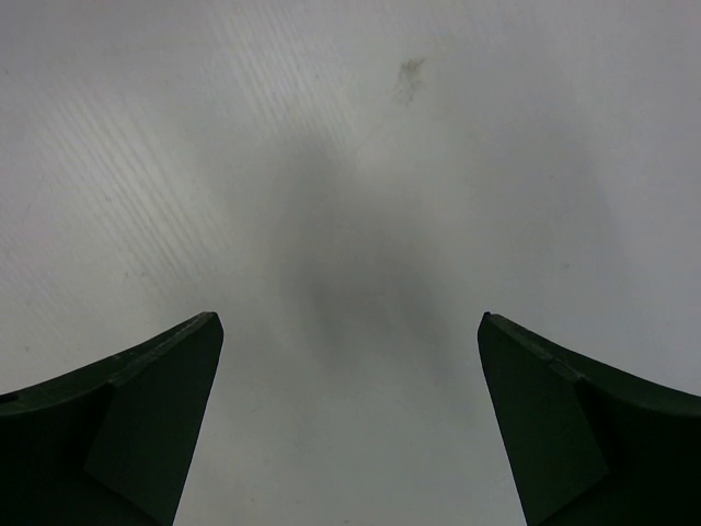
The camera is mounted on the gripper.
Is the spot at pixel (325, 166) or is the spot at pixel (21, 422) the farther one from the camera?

the spot at pixel (325, 166)

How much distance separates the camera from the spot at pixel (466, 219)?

roughly 24.7 cm

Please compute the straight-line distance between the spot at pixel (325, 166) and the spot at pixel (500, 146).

roughly 9.9 cm

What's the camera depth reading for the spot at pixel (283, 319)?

roughly 24.4 cm

